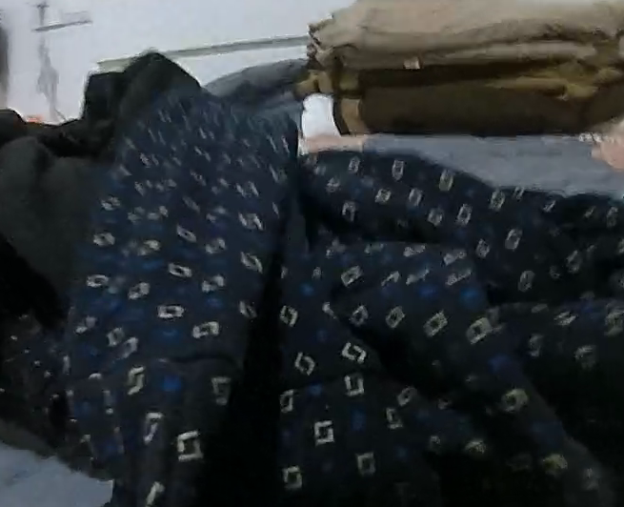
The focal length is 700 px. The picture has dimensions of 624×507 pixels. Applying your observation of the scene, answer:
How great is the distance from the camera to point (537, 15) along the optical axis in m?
0.92

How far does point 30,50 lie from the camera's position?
1.43 metres

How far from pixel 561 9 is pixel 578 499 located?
0.94m

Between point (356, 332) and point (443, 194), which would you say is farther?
point (443, 194)

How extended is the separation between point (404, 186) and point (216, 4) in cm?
118.8

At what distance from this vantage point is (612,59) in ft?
2.96

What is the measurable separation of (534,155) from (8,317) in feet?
2.16

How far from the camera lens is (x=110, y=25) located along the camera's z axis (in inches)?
52.30

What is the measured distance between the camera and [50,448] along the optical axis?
0.868ft

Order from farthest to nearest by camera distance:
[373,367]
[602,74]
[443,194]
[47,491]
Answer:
[602,74] → [47,491] → [443,194] → [373,367]

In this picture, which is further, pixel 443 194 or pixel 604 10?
pixel 604 10

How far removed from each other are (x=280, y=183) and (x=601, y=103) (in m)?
0.86

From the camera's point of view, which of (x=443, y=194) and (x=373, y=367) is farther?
(x=443, y=194)

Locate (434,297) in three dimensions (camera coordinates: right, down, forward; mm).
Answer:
(27, 9, 151)

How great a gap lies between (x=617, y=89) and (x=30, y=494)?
0.91 metres

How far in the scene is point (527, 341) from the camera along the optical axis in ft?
0.48

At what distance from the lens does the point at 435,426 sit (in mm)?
142

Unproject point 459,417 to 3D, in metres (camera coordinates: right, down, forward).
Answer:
(0.032, 0.033, 0.143)

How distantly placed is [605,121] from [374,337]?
86.7cm

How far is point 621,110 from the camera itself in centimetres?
90.4

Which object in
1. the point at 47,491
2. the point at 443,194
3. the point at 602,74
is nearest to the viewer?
the point at 443,194

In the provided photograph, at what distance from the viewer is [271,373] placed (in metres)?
0.14

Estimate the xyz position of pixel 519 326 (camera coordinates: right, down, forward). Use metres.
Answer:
(0.046, 0.015, 0.150)
